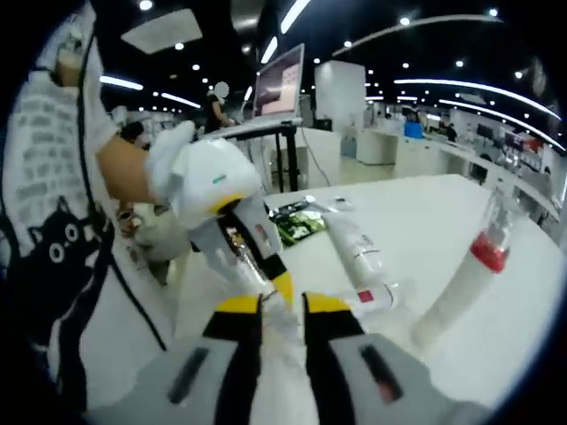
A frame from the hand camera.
how far away is the small red-labelled bottle located at (376, 297) from the camera in this shot
Give it in m.

0.16 meters

how far away is the stand located at (292, 158) from the camera in this shot
Give it in m.

0.70 meters

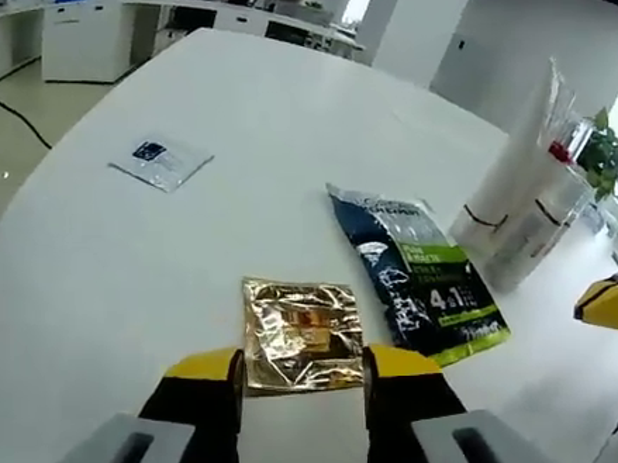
how far away is the dark-and-green packet located at (418, 277) from the camera in this shot
Give it in m.

0.19 meters

how far away is the table located at (256, 140) from the camera in this shot
Give it in m.

0.27 meters

